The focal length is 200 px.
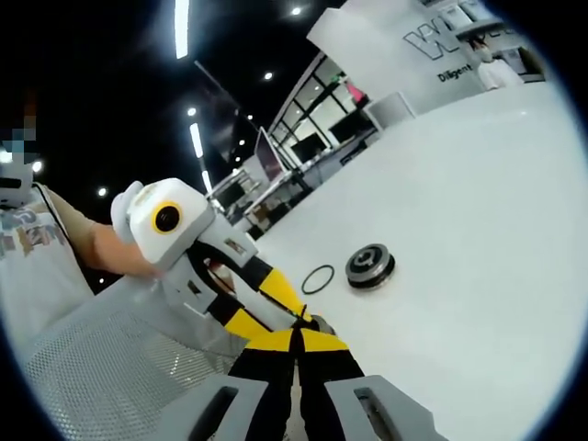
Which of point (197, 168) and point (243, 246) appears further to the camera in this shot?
point (197, 168)

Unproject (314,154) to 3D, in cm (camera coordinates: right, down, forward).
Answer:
(25.2, -107.7, 251.3)

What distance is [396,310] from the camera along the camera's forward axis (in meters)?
0.115

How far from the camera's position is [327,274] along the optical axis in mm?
212

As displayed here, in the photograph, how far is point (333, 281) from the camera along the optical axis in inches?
7.60

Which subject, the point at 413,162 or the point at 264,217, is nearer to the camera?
the point at 413,162

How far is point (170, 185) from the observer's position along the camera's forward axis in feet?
0.424

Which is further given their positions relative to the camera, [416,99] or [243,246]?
[416,99]

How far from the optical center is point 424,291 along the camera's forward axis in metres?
0.109

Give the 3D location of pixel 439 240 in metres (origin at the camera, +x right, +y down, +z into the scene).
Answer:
(0.123, 0.006, 0.134)

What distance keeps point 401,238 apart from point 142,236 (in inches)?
9.12

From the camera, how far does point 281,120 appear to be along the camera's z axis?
4.012 meters

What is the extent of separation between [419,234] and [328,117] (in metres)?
3.846

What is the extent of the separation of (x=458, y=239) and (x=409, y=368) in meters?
0.108

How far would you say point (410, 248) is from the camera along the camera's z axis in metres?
0.154

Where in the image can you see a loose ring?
(319, 280)

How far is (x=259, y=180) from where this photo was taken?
14.336ft

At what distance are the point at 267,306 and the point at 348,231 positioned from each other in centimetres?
14.9
